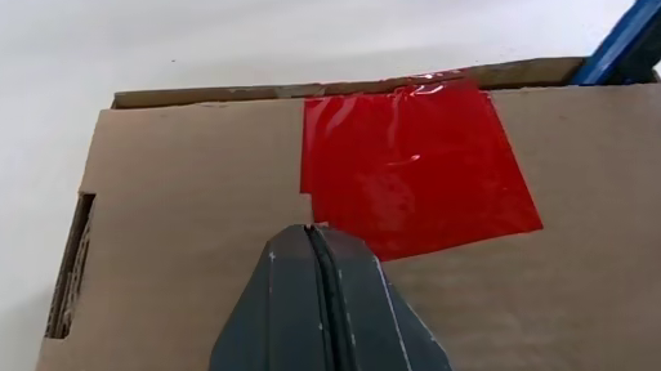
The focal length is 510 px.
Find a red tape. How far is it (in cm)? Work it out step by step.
Location: (411, 170)
Endpoints: (300, 186), (514, 157)
Size in the image = sqrt((514 - 300)**2 + (186 - 157)**2) = 216 px
Real size ~ 4.9 cm
Depth = focal length * real size / size in the image = 510 * 4.9 / 216 = 11.6 cm
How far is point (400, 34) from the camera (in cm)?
22.5
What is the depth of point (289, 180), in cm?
11.4
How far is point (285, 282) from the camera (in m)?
0.069
